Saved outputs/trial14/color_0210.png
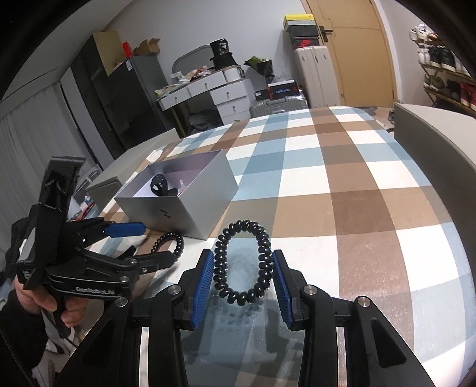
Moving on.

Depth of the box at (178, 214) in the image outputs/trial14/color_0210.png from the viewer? Approx. 7.4 inches
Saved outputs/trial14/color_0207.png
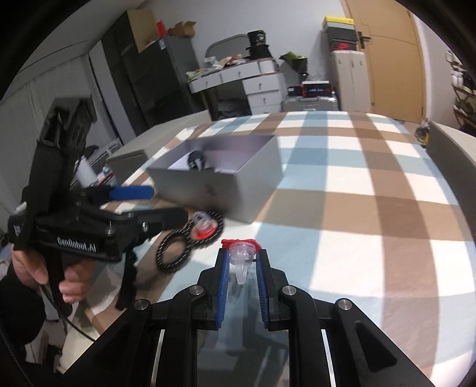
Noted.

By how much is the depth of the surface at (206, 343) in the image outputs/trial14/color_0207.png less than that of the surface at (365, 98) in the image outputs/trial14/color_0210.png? 53.9 inches
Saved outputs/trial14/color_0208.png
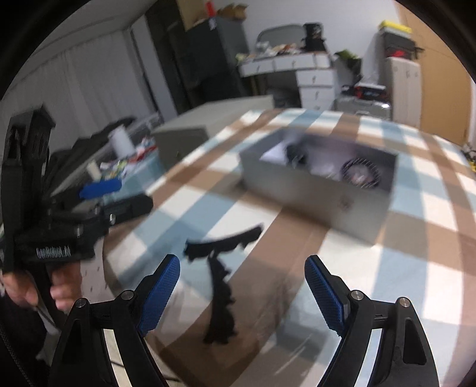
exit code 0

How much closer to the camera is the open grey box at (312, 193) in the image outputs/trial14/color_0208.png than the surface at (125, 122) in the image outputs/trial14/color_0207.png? 84.5 inches
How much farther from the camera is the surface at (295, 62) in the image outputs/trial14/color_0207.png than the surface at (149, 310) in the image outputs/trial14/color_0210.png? 49.7 inches
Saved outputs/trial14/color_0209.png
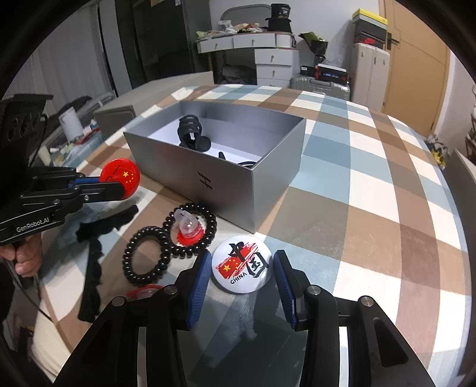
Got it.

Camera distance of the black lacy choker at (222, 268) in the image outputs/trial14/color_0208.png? Approx. 6.9 inches
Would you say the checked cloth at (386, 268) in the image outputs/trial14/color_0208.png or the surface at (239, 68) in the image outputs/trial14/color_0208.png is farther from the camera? The surface at (239, 68) in the image outputs/trial14/color_0208.png
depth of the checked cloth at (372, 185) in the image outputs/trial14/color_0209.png Approx. 6.9 inches
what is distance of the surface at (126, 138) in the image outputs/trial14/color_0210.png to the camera Approx. 79.1 inches
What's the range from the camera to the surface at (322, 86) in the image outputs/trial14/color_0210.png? Approx. 47.2 inches
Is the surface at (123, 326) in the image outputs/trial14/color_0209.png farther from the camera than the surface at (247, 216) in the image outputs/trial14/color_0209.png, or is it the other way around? The surface at (247, 216) in the image outputs/trial14/color_0209.png
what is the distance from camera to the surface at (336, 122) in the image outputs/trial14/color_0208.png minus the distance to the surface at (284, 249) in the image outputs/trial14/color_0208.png Approx. 9.1 inches
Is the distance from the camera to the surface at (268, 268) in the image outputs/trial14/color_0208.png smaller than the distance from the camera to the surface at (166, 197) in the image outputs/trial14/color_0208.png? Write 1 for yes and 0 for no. 1
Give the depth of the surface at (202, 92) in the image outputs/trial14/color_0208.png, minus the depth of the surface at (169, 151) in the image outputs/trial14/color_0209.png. 73.7 inches
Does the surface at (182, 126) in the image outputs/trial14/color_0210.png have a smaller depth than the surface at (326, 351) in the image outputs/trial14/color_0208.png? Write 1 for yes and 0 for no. 0
